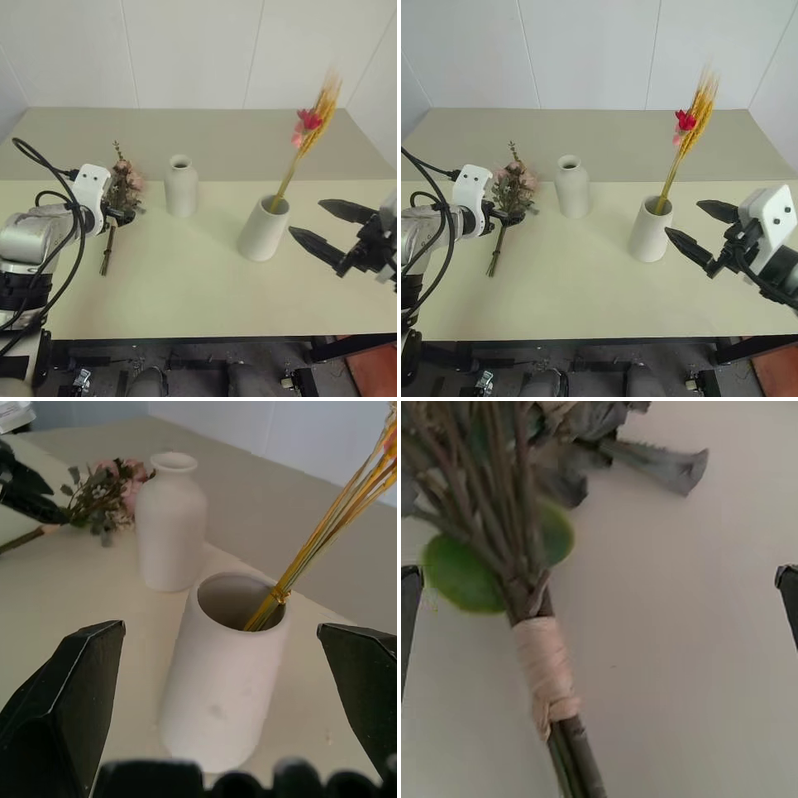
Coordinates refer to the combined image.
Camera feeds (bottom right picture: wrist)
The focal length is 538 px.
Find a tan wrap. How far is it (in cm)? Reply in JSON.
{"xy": [548, 669], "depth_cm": 14.3}
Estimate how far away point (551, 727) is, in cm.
13.9
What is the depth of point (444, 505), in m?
0.15
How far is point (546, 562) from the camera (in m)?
0.16
